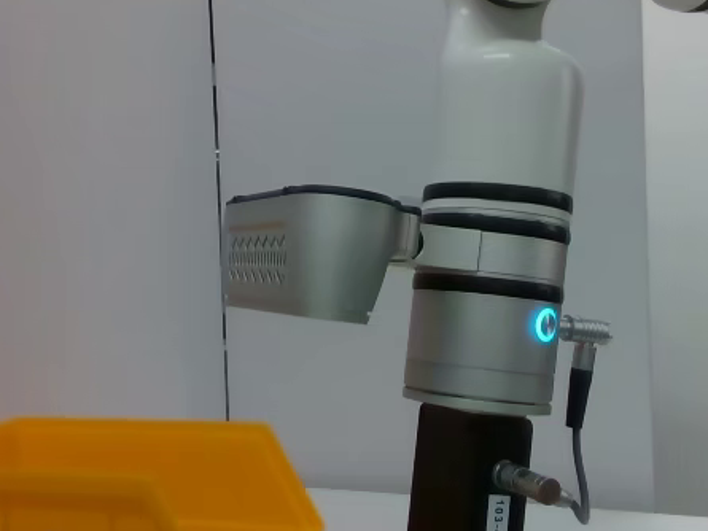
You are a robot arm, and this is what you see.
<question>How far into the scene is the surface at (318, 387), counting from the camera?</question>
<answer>Approx. 0.930 meters</answer>
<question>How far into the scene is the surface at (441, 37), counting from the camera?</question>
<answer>Approx. 0.889 meters</answer>
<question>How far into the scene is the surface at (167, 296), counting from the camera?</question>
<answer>Approx. 0.877 meters</answer>
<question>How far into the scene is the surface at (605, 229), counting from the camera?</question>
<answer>Approx. 0.854 meters</answer>
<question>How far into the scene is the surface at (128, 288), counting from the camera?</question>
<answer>Approx. 0.823 meters</answer>
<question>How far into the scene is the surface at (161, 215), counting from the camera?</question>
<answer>Approx. 0.875 meters</answer>
